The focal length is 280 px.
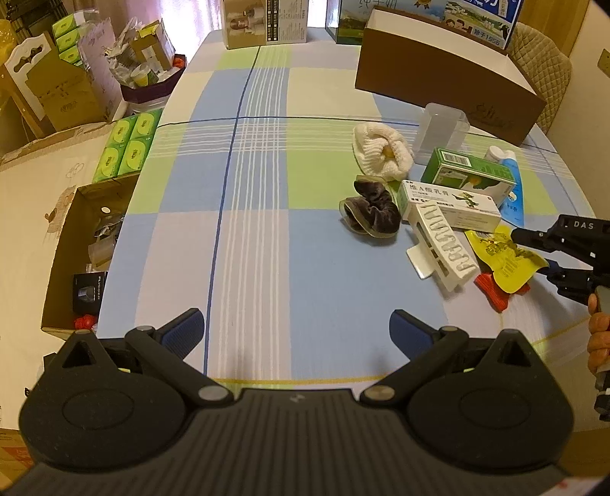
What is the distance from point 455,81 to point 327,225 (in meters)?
0.343

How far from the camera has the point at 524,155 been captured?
0.393 metres

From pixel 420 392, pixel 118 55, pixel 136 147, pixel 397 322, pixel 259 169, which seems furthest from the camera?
pixel 118 55

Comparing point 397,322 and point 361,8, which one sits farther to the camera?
point 361,8

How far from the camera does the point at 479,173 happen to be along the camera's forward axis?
274mm

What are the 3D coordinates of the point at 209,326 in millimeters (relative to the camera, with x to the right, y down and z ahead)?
(-79, 75, 240)

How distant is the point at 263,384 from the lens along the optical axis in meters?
0.216

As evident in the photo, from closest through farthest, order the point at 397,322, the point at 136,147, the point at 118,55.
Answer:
the point at 397,322
the point at 136,147
the point at 118,55

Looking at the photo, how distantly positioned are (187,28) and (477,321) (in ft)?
5.865

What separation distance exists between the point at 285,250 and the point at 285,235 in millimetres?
18

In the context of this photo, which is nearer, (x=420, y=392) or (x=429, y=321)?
(x=420, y=392)

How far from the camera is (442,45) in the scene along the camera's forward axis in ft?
1.599

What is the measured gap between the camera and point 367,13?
1.580ft

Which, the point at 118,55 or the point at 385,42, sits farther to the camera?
the point at 118,55

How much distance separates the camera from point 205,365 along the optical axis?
22.3 cm

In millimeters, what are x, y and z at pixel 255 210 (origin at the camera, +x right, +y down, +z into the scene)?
(-46, -35, 304)

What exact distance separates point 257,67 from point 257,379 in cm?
52.6

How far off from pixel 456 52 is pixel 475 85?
24.8 cm

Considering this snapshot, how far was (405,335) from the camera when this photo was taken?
11.5 cm

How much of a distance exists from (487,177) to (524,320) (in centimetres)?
17.3

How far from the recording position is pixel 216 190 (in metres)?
0.319

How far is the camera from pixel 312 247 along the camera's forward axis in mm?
284

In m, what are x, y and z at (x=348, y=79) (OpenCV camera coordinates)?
(0.094, -0.302, 0.462)
